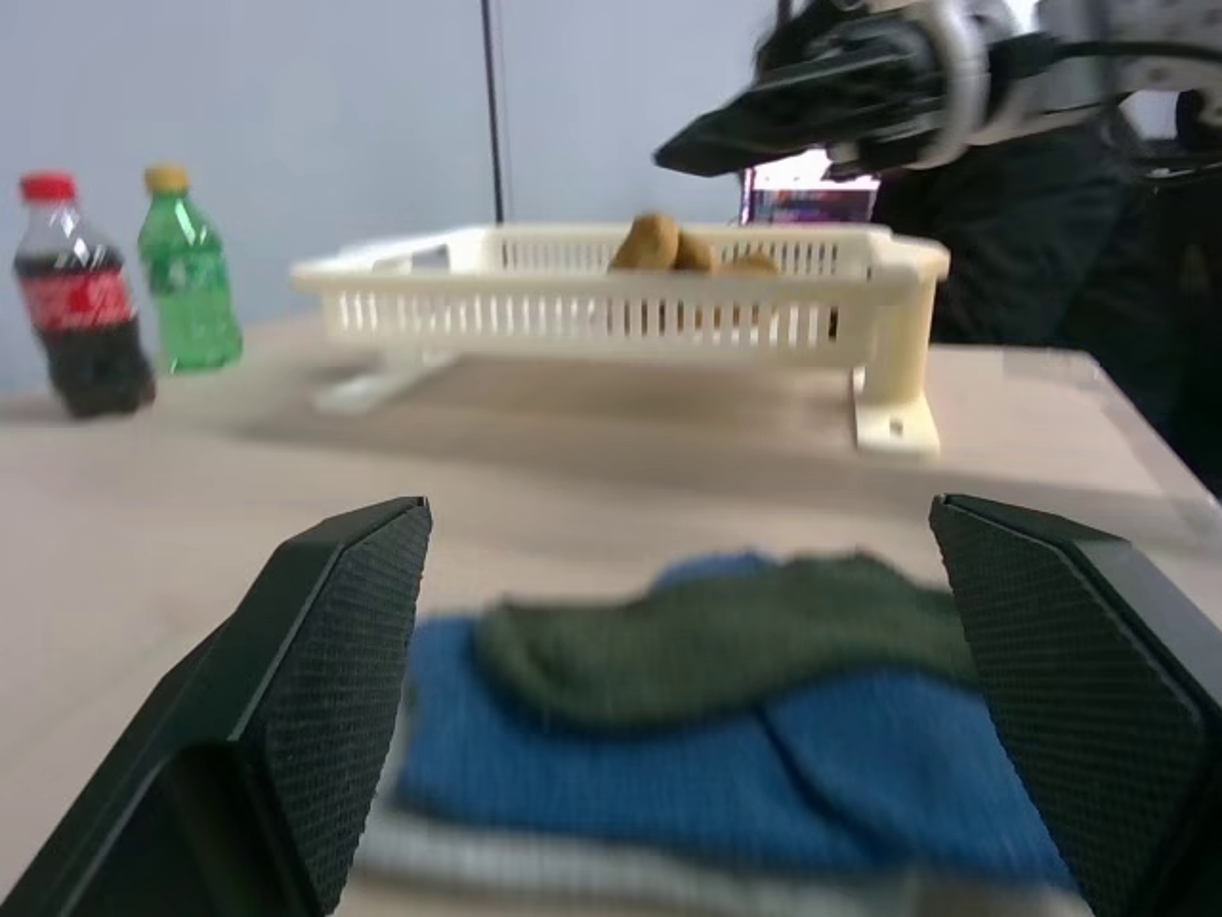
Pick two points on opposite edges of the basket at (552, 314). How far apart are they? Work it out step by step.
True span ≈ 35.3 cm
Edges: (321, 297), (927, 342)
Span in pixels = √((927 - 321)² + (342 - 297)²) = 608 px
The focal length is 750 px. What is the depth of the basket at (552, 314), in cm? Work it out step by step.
Depth = focal length · true span / span in pixels = 750 · 35.3 / 608 = 43.5 cm
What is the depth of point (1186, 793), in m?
0.058
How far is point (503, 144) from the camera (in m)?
1.111
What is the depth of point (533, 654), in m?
0.205
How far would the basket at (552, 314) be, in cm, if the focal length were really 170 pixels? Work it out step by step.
Depth = focal length · true span / span in pixels = 170 · 35.3 / 608 = 9.9 cm
